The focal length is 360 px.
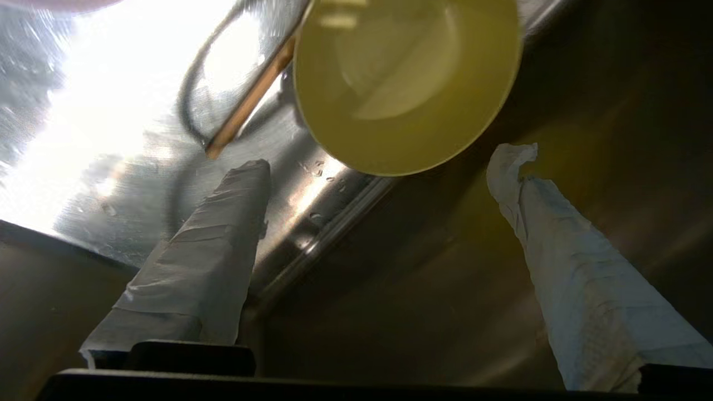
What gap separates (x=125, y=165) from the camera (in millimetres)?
227

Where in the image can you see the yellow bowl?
[406,83]

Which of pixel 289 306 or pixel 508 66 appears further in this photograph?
pixel 289 306

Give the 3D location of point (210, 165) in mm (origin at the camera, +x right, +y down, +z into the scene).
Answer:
(-99, -24, 240)

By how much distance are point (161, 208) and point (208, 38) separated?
0.12 metres

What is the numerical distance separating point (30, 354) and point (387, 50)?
0.27 metres

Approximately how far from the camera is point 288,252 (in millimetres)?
288

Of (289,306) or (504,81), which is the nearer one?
(504,81)

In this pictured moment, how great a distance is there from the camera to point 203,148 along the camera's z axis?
0.764 ft

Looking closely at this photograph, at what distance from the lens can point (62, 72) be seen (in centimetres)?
19.3

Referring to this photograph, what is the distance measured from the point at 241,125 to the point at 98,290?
0.15 m

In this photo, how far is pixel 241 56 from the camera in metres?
0.21

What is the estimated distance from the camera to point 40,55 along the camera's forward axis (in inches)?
7.35

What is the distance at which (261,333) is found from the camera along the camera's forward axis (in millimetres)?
300

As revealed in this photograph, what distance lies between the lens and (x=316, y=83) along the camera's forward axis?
0.663 feet

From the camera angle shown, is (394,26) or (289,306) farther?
(289,306)

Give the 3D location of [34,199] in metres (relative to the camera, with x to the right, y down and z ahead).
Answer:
(-0.205, -0.002, 0.225)

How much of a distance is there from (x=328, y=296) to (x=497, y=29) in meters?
0.21
